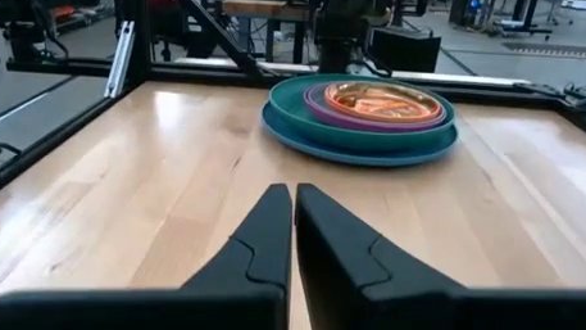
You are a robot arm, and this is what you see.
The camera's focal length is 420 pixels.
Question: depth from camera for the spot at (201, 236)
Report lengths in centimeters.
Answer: Looks like 35.6 cm.

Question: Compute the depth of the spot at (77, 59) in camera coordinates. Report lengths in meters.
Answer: The spot at (77, 59) sits about 0.783 m away.

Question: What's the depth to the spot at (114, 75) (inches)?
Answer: Its depth is about 26.0 in.

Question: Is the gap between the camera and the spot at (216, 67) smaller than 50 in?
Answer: Yes

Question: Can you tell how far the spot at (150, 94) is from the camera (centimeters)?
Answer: I'd estimate 66.9 cm.

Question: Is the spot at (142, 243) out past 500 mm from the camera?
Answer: No

